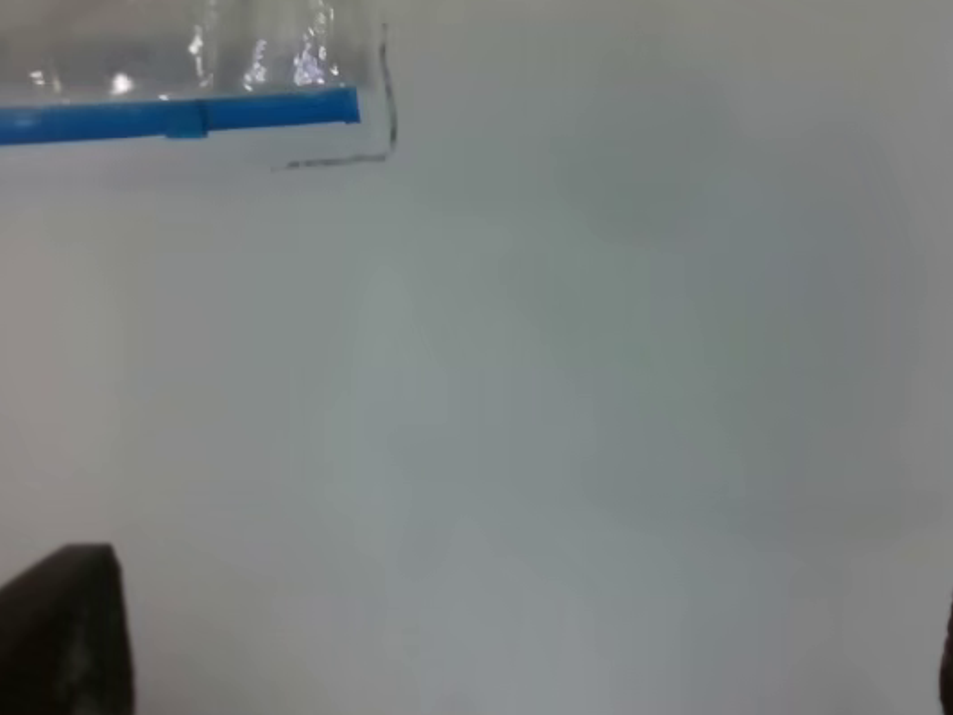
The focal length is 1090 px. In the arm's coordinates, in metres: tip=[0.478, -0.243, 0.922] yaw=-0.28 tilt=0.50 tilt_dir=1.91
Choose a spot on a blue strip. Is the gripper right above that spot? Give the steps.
Blue strip: at (174, 119)
Where the gripper would land: (698, 455)
Offset right in the image ≈ -0.160 m
Offset up in the image ≈ 0.099 m
Image right, in the arm's axes = (cos(yaw), sin(yaw)) = (cos(-0.28), sin(-0.28)) = (0.961, -0.276)
Image up, in the arm's axes = (-sin(yaw), cos(yaw)) = (0.276, 0.961)
Move = offset right · image right + offset up · image up = -0.160 · (0.961, -0.276) + 0.099 · (0.276, 0.961) = (-0.126, 0.139) m
New position = tip + move = (0.478, -0.243) + (-0.126, 0.139) = (0.352, -0.104) m
Distance to move = √((-0.126)² + 0.139²) = 0.188 m
Lined up (within 0.02 m)? 0.188 ≥ 0.02, so no
